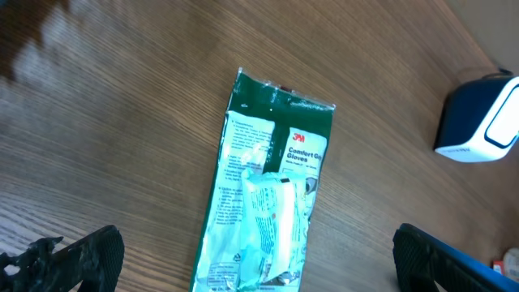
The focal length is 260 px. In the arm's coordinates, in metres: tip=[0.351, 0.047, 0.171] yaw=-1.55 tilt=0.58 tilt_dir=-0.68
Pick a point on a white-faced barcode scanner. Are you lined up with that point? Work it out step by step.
White-faced barcode scanner: at (476, 137)
Where the gripper would land: (186, 175)
Gap right in the image: about 0.380 m
Gap up in the image: about 0.044 m
Image right, in the arm's axes = (cos(yaw), sin(yaw)) = (cos(-1.55), sin(-1.55)) = (0.021, -1.000)
Image up, in the arm's axes = (-sin(yaw), cos(yaw)) = (1.000, 0.021)
Move = gap right * image right + gap up * image up = 0.380 * (0.021, -1.000) + 0.044 * (1.000, 0.021) = (0.052, -0.379) m
Goal = tip + move = (0.351, 0.047) + (0.052, -0.379) = (0.403, -0.332) m
Distance to move = sqrt(0.052^2 + (-0.379)^2) = 0.383 m
Lined up (within 0.02 m)? 0.383 >= 0.02, so no
